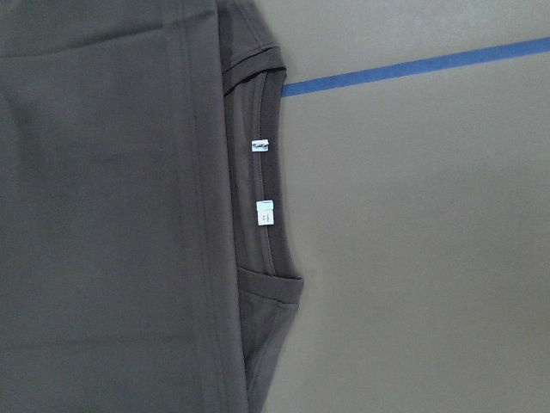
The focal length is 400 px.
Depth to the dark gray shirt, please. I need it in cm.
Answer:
34.0 cm
